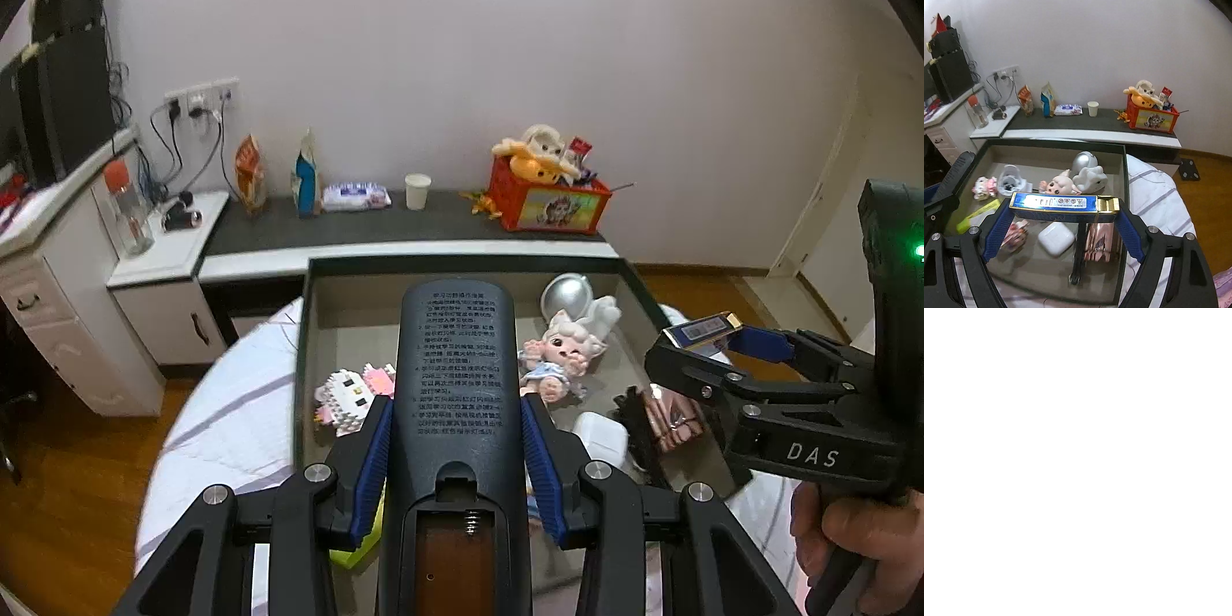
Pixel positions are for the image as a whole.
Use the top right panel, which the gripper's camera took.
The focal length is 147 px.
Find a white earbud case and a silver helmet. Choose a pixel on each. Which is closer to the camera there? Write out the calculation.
White earbud case: at (1056, 238), depth ≈ 17.8 cm
Silver helmet: at (1085, 161), depth ≈ 22.6 cm
Comparison: 17.8 < 22.6
Closer: white earbud case
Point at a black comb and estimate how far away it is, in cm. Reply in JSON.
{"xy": [1079, 246], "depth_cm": 16.8}
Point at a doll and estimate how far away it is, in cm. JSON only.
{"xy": [1060, 186], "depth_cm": 20.2}
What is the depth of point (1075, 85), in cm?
92.7
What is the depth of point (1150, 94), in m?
0.64
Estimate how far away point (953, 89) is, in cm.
73.3
